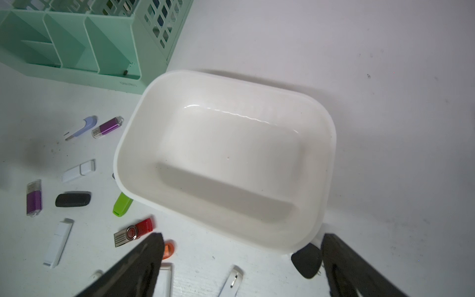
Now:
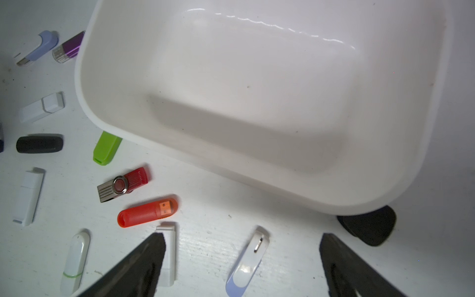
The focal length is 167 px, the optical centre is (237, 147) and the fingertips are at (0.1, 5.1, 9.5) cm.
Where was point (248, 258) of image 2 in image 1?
[226, 292]
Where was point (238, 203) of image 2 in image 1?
[220, 247]
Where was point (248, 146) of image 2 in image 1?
[228, 202]
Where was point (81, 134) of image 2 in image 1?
[105, 192]
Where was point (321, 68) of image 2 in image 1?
[277, 145]
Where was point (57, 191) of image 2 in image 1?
[81, 238]
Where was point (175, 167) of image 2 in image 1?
[173, 218]
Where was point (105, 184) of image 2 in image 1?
[120, 232]
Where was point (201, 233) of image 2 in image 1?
[191, 272]
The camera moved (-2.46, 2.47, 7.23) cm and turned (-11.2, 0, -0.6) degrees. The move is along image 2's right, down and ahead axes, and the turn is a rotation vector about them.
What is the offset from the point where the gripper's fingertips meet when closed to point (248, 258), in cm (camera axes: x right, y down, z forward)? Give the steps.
Same point in image 1: (226, 292)
Lens distortion: small
Corrected for the turn = (226, 292) rotated by (11.2, 0, 0.6) degrees = (226, 242)
Disparity in x = 226 - 248 = -22 px
Pixels from centre = 226 - 237 = -11 px
Depth = (focal length * move right - pixels from centre * move ahead) / disparity = (167 * (-2.46) - (-11) * 7.23) / (-22) = (-410.82 - (-79.53)) / (-22) = -331.29 / (-22) = 15.1 cm
Right of the camera ≈ 1.1 cm
Down from the camera ≈ 9.3 cm
From the fingertips = (right, down, depth) - fingertips = (1.1, 9.3, 15.1) - (0.1, 5.1, 9.5) = (1.0, 4.2, 5.6) cm
Is that point where the fingertips would close? no
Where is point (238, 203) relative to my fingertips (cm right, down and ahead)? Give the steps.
Same point in image 1: (220, 247)
Lens distortion: small
Corrected for the turn = (220, 247) rotated by (11.2, 0, 0.6) degrees = (221, 207)
Disparity in x = 221 - 238 = -17 px
Pixels from centre = 221 - 237 = -16 px
Depth = (focal length * move right - pixels from centre * move ahead) / disparity = (167 * (-2.46) - (-16) * 7.23) / (-17) = (-410.82 - (-115.68)) / (-17) = -295.14 / (-17) = 17.4 cm
Right of the camera ≈ 0.1 cm
Down from the camera ≈ 5.4 cm
From the fingertips = (right, down, depth) - fingertips = (0.1, 5.4, 17.4) - (0.1, 5.1, 9.5) = (0.0, 0.3, 7.9) cm
Is that point where the fingertips would close? no
